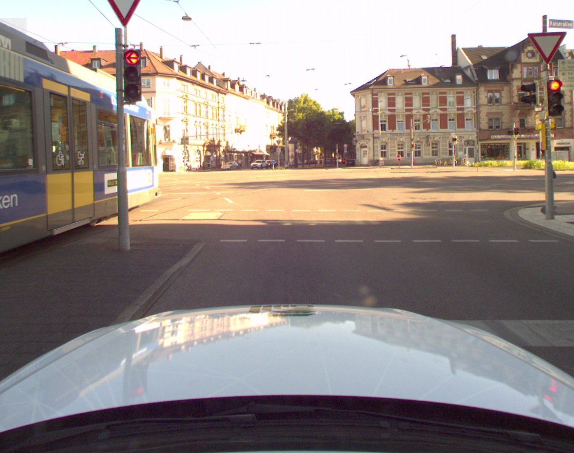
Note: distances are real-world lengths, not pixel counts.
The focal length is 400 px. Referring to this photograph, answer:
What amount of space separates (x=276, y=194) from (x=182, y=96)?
4974 centimetres

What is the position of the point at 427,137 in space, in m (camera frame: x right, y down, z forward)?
(20.35, -12.79, 56.58)

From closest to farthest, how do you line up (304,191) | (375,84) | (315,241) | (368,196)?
(315,241), (368,196), (304,191), (375,84)

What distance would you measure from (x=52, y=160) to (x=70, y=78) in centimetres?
157

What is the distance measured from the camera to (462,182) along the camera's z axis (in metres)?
19.8

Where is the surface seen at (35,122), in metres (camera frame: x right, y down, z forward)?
(-3.71, -1.50, 5.56)

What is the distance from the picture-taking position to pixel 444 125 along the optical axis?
56308 mm

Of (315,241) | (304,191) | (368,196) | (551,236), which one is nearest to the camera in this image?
(315,241)

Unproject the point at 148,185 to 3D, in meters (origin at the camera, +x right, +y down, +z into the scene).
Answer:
(-3.78, -1.11, 10.67)

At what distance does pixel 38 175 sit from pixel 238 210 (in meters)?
5.69

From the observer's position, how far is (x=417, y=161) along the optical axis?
5702cm

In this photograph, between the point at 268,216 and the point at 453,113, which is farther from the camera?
the point at 453,113

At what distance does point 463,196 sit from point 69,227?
12237 millimetres

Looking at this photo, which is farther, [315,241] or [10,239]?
[315,241]

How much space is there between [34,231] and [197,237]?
258 centimetres

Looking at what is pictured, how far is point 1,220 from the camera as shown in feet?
16.5

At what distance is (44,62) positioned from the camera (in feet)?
19.7

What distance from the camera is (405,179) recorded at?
72.7 feet

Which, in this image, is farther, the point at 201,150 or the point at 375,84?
the point at 201,150

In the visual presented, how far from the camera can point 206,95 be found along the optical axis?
218ft

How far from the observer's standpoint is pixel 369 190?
16.2 meters

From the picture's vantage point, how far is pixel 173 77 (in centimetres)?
5588

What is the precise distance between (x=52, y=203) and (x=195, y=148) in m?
60.0
